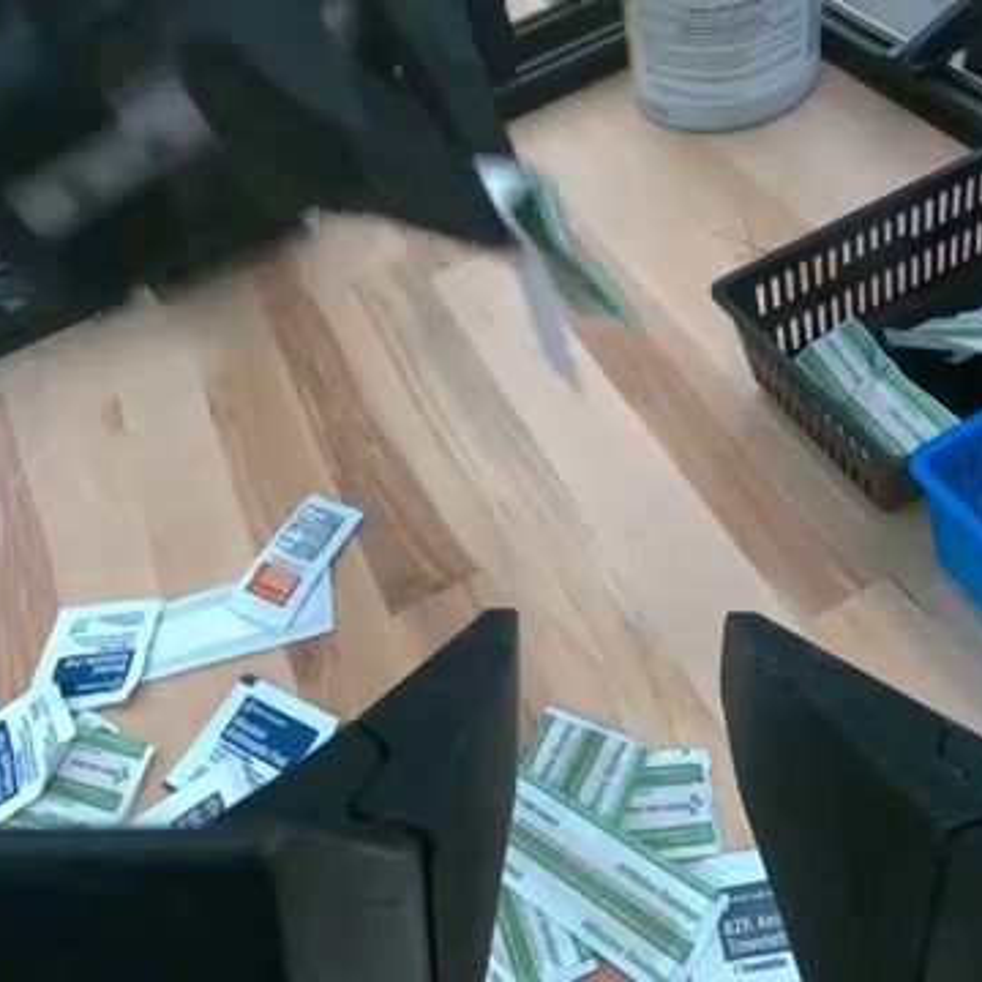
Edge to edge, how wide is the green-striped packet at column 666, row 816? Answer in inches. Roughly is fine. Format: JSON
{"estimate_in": 1}
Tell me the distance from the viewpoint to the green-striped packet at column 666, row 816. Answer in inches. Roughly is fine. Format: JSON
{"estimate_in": 11}
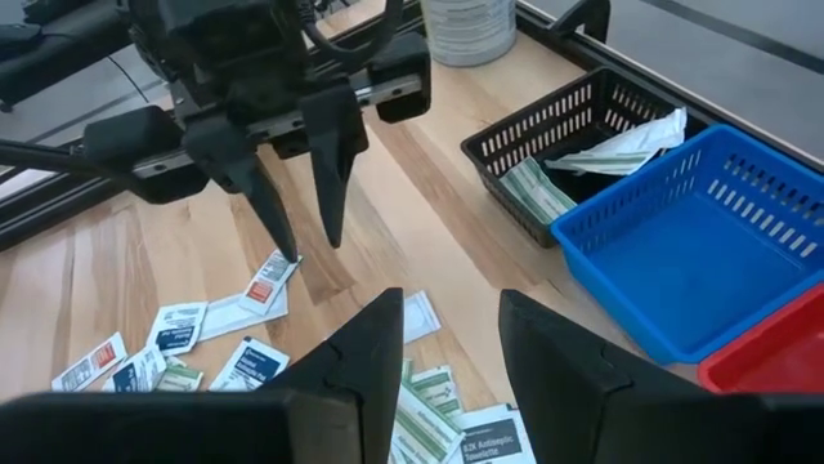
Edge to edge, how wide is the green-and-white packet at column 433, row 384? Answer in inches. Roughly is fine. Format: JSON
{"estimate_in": 1}
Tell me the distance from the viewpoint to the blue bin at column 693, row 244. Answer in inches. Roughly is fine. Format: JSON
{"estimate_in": 12}
